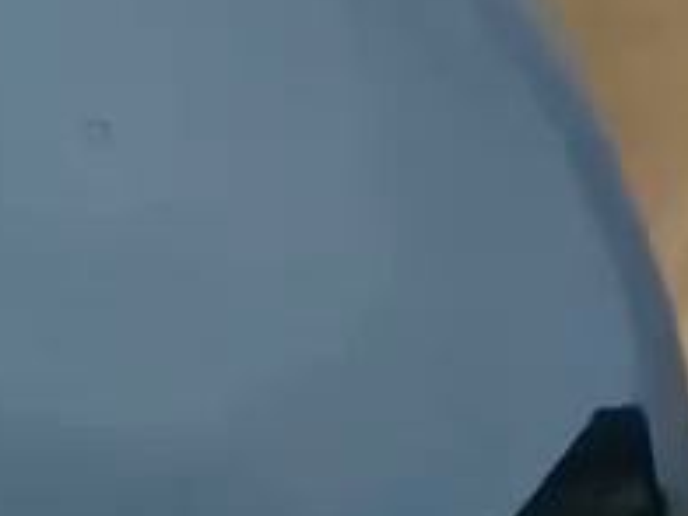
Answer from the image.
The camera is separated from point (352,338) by 5.7 inches.
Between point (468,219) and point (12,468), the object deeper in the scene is point (12,468).
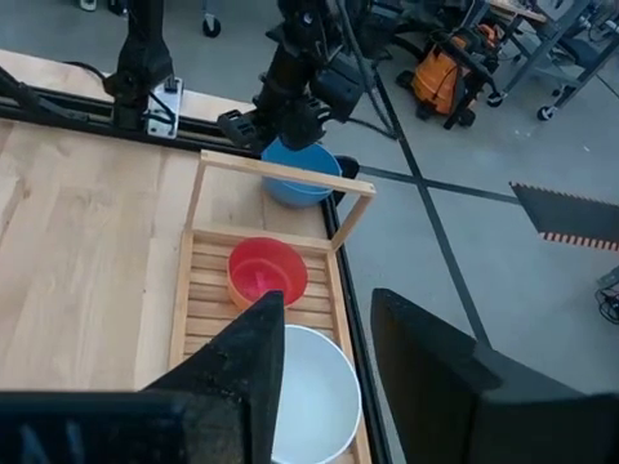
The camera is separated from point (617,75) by 207.5 inches.
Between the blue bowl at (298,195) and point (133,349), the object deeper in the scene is the blue bowl at (298,195).
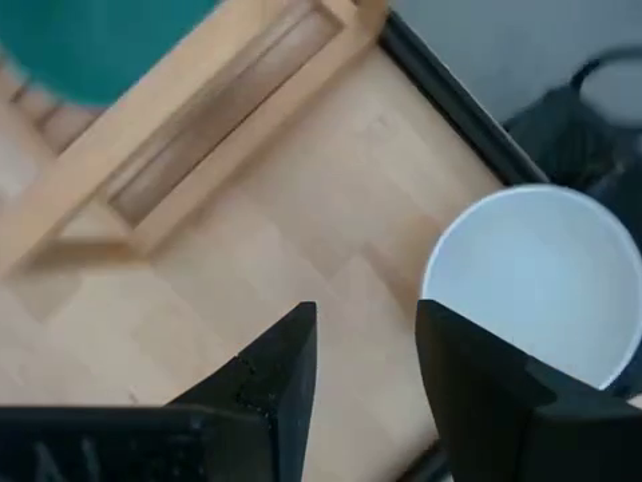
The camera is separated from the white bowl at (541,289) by 12.4 inches.
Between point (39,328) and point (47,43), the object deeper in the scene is point (39,328).
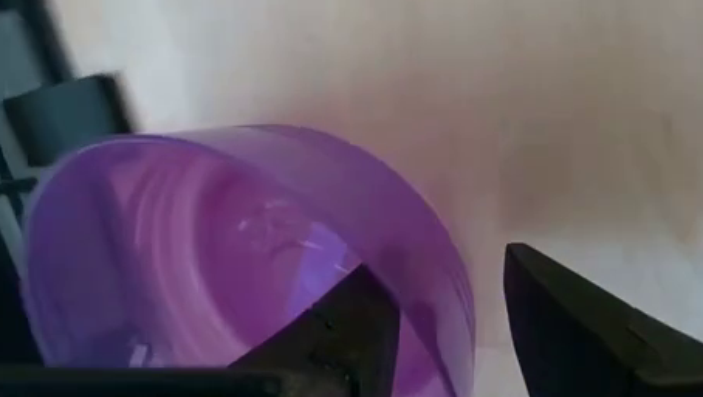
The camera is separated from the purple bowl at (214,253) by 6.5 inches.
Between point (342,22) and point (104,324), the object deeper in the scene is point (104,324).
